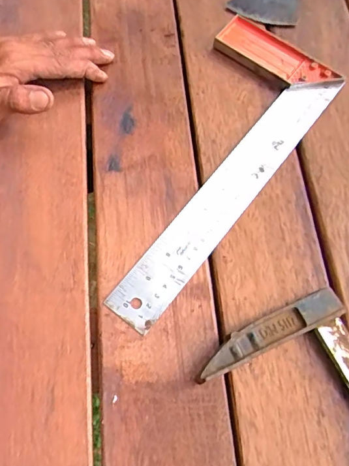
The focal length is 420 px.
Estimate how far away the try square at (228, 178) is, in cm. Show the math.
Edge pixels: (303, 52), (105, 305)
Real size ≈ 27.9 cm
Apparent size = sqrt((303 - 105)^2 + (305 - 52)^2) = 321 px
Depth = focal length * real size / apparent size = 420 * 27.9 / 321 = 36.5 cm
